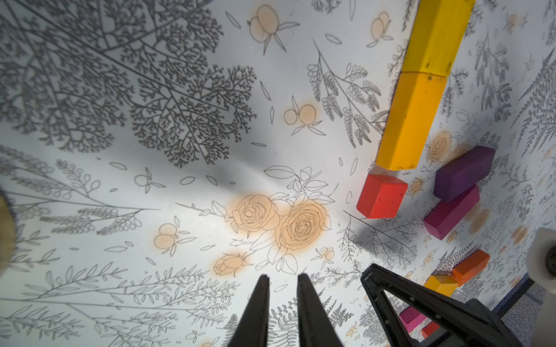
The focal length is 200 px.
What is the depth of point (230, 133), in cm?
10.3
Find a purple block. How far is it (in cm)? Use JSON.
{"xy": [468, 169], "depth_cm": 18.2}
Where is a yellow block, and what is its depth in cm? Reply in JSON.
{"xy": [420, 89], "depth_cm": 12.1}
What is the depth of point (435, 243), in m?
0.245
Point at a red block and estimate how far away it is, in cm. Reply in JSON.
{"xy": [385, 189], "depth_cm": 14.6}
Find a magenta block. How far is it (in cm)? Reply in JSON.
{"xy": [448, 212], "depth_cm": 20.1}
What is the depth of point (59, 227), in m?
0.089
